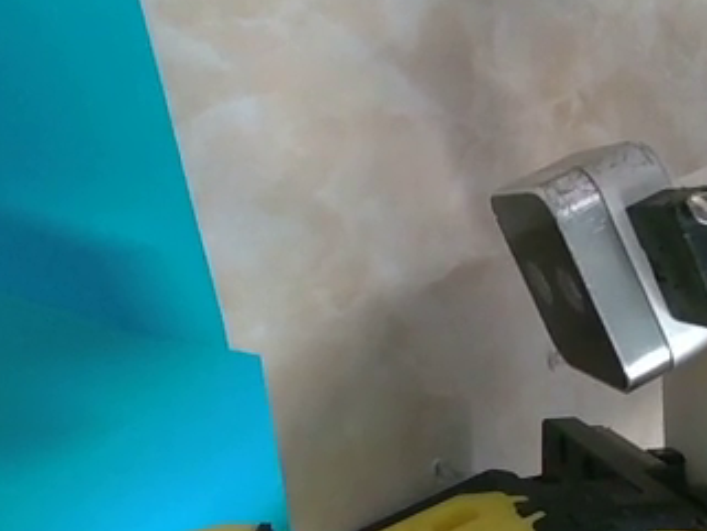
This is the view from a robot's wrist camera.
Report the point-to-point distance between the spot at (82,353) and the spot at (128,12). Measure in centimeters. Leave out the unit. 5.5
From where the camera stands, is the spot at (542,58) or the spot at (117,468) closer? spot at (117,468)
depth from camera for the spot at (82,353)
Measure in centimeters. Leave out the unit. 14.0
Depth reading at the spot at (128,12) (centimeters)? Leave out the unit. 14.5
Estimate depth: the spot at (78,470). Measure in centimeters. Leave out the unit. 13.8
